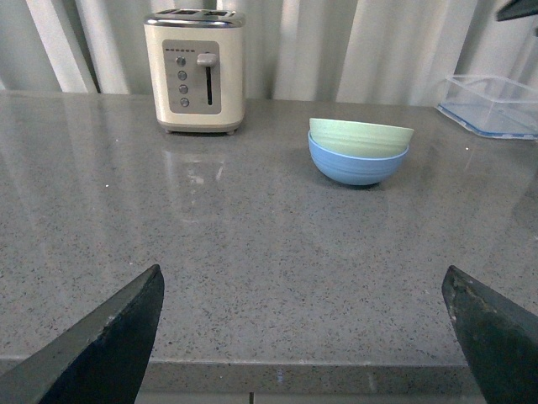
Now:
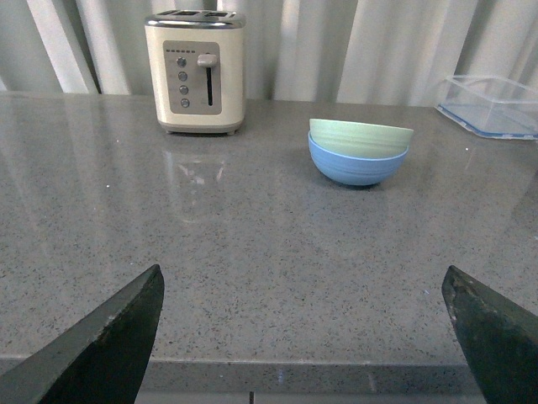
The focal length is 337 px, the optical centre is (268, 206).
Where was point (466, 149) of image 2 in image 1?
[466, 148]
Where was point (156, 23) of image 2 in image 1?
[156, 22]
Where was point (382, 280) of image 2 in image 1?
[382, 280]
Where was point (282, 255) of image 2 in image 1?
[281, 255]
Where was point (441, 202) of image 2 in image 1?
[441, 202]
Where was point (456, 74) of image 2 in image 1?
[455, 74]
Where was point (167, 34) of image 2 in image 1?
[166, 33]
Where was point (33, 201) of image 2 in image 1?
[32, 201]
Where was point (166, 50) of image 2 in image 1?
[166, 50]
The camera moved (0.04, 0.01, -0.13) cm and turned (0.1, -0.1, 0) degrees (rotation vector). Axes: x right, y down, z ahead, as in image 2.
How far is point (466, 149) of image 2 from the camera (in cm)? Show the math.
In image 1: (466, 148)
Lens distortion: small
Corrected for the turn = (466, 148) rotated by (-0.1, 0.1, 0) degrees = (467, 149)
Disparity in x = 467 − 466 = 1 px, too small to triangulate
Depth ≈ 59.6 cm
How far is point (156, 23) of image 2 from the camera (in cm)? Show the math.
In image 1: (156, 22)
Lens distortion: small
Corrected for the turn = (156, 22) rotated by (-0.1, 0.1, 0) degrees = (157, 23)
Disparity in x = 157 − 156 = 1 px, too small to triangulate
Depth ≈ 48.3 cm
